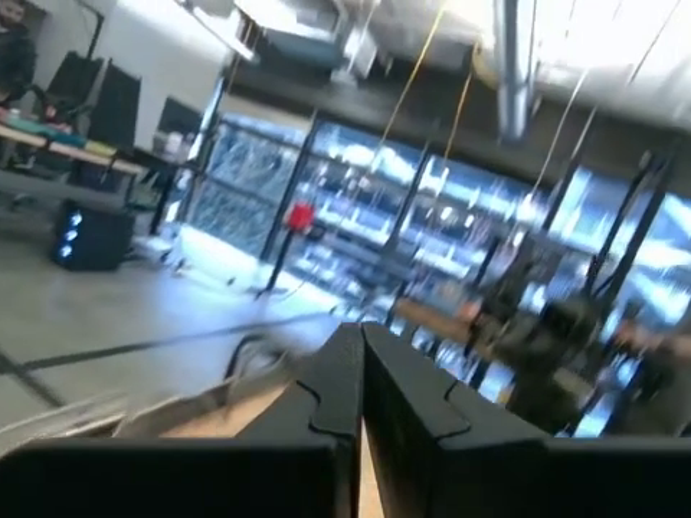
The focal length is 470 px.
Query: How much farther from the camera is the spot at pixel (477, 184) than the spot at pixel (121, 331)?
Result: about 1.79 m
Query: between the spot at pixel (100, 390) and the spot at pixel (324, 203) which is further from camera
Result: the spot at pixel (324, 203)
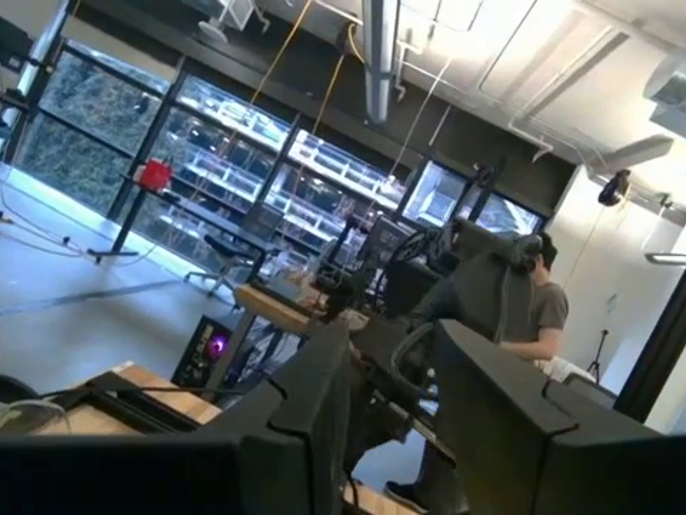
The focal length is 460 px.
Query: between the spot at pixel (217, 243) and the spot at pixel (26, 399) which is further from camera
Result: the spot at pixel (217, 243)
